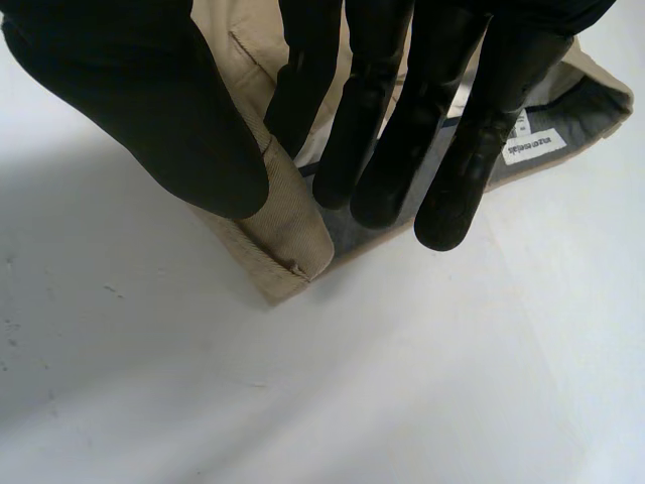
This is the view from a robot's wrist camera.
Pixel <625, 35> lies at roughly 0.44m from the camera.
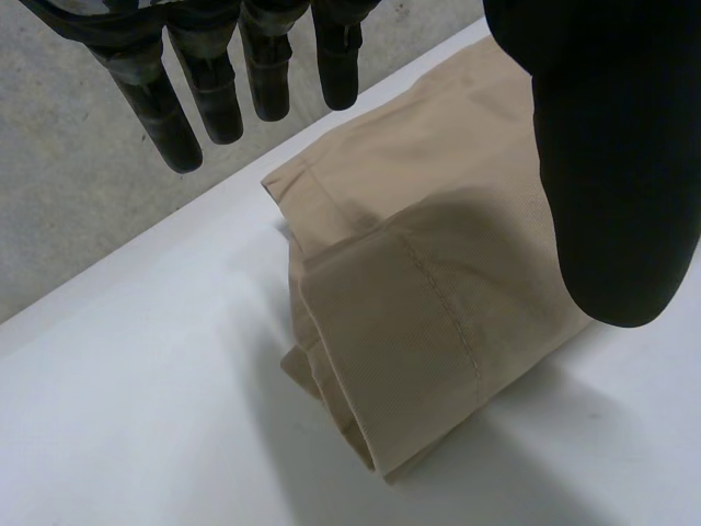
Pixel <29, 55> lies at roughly 0.48m from the camera.
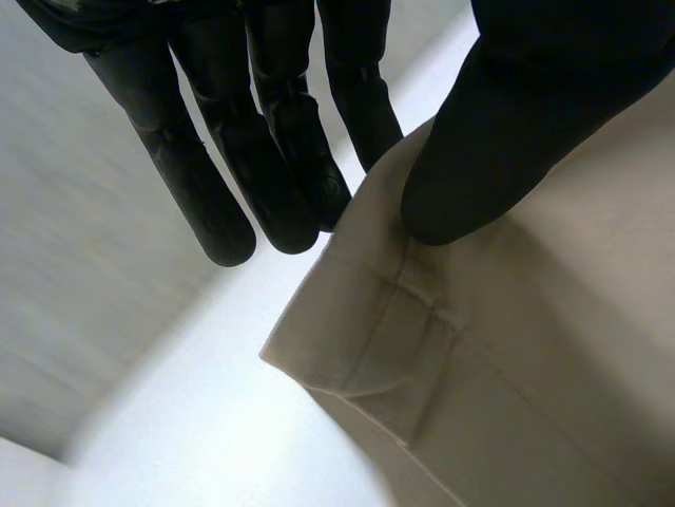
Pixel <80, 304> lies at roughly 0.56m from the camera.
